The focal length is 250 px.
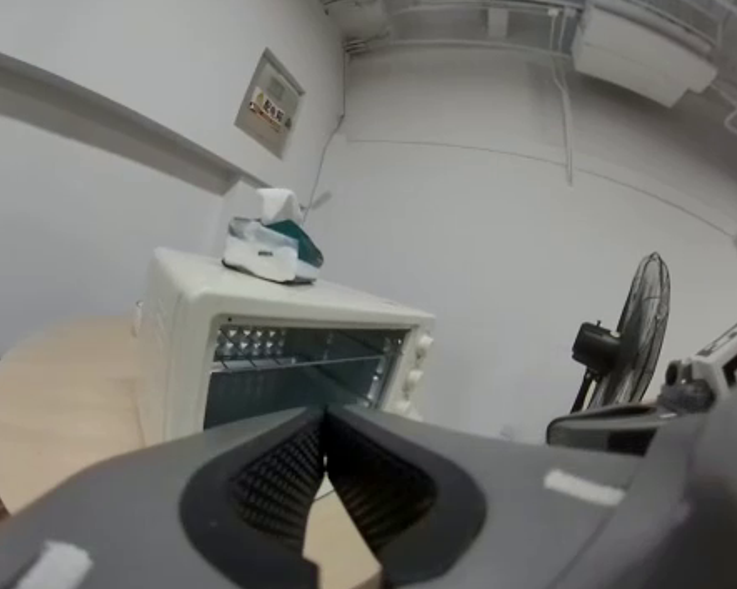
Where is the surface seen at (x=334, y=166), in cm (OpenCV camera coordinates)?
(-24.1, -101.4, 182.8)

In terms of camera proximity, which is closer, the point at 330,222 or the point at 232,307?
the point at 232,307

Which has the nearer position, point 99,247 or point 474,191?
point 99,247

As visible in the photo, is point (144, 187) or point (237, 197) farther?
point (237, 197)

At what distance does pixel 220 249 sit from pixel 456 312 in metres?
1.468

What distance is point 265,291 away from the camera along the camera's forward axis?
197 mm

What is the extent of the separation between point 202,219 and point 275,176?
55.1 centimetres

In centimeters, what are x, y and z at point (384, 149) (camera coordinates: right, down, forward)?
(15.1, -107.7, 173.5)

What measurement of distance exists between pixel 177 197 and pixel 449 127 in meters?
1.813

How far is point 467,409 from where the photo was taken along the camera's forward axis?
5.053 feet

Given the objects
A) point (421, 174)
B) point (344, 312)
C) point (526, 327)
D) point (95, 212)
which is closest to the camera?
point (344, 312)

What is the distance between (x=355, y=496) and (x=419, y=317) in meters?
0.336

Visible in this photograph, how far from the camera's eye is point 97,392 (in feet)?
0.826

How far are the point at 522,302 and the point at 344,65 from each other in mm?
2325

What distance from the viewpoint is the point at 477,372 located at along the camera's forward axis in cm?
153.2

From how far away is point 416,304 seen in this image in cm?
164.1

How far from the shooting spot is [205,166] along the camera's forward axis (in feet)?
3.410

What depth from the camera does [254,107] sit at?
3.574 feet

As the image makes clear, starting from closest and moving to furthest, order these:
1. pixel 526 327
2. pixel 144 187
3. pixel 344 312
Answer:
1. pixel 344 312
2. pixel 144 187
3. pixel 526 327

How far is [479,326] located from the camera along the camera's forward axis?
1.537 m

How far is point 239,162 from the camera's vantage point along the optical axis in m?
1.109

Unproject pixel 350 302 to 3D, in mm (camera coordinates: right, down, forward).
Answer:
(-20, 10, 296)

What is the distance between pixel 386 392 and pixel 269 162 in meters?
1.453
